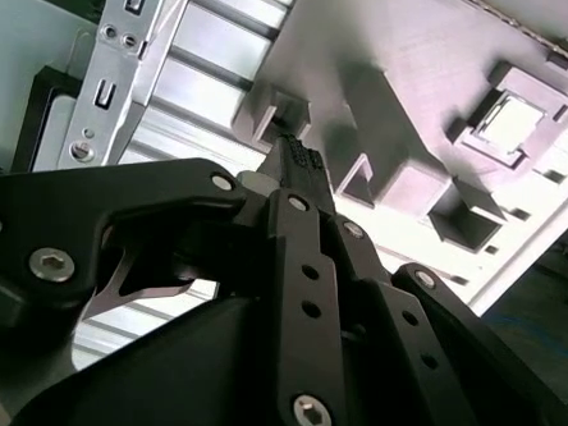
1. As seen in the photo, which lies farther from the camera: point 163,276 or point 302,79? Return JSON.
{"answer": "point 302,79"}
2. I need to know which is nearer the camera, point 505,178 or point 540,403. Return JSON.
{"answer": "point 540,403"}
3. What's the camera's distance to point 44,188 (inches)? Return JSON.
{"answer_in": 3.4}
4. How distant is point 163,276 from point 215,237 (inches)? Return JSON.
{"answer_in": 0.6}
